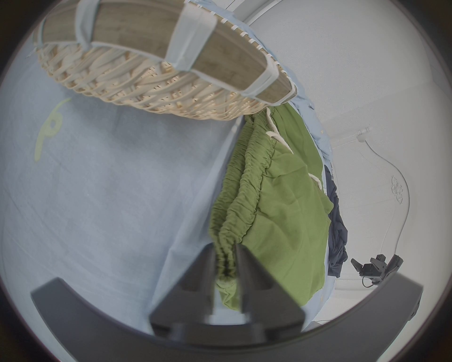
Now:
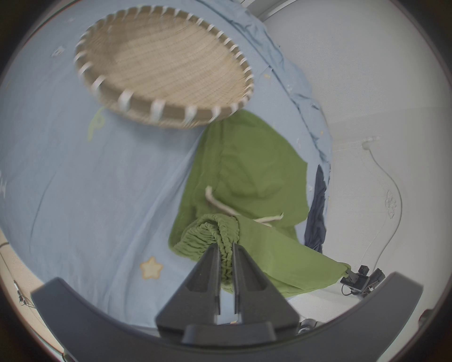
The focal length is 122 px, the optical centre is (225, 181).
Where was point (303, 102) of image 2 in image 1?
[302, 103]
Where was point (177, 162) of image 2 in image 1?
[197, 185]
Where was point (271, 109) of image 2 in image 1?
hidden
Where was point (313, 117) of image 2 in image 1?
[312, 117]
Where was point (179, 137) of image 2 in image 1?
[193, 143]
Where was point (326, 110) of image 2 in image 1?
[315, 110]
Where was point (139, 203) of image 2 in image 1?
[141, 274]
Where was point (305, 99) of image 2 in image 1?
[302, 99]
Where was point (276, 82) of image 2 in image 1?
hidden
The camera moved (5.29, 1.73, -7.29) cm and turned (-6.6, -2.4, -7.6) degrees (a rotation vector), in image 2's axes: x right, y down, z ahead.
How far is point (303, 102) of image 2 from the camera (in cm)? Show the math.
In image 1: (302, 103)
Lens distortion: too large to triangulate
Depth by eye ≈ 50.8 cm
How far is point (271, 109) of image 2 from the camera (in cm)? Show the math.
In image 1: hidden, so can't triangulate
Depth by eye ≈ 35.1 cm
